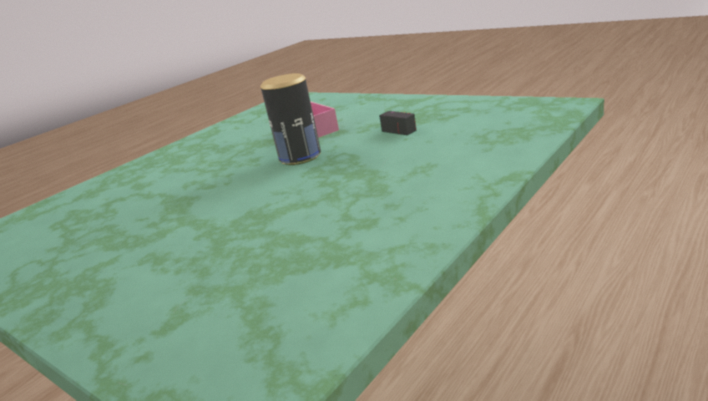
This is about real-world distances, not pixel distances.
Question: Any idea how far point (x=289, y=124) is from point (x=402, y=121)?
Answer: Around 176 mm

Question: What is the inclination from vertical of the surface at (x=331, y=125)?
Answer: Around 0°

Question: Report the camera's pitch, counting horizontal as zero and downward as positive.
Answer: Around 25°

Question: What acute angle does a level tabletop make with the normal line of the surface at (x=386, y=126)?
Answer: Around 0°

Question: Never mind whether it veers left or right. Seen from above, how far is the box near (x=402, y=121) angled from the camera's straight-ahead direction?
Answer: Around 40°

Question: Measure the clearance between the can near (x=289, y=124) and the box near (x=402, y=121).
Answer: Around 107 mm

